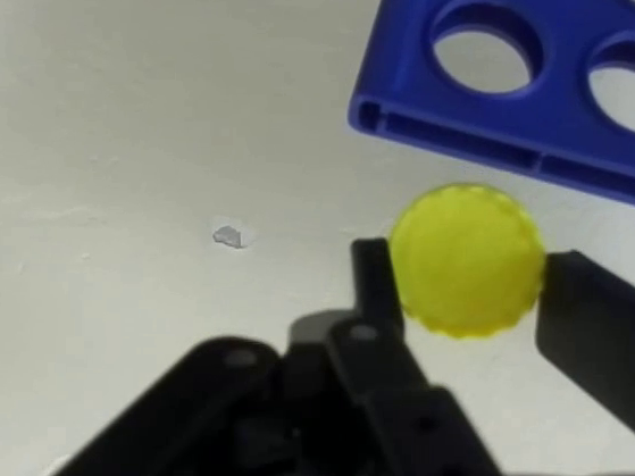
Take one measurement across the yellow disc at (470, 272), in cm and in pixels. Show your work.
True size ≈ 3.0 cm
Endpoints: (453, 185), (484, 336)
Size in pixels = √((484 − 453)² + (336 − 185)²) = 154 px
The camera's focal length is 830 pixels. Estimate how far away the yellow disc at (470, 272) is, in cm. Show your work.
Distance = focal length × true size / size in pixels = 830 × 3.0 / 154 = 16.2 cm
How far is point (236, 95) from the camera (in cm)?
38.3
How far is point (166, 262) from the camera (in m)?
0.350
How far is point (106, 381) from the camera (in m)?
0.330
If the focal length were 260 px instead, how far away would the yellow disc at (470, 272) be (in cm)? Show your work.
Distance = focal length × true size / size in pixels = 260 × 3.0 / 154 = 5.1 cm
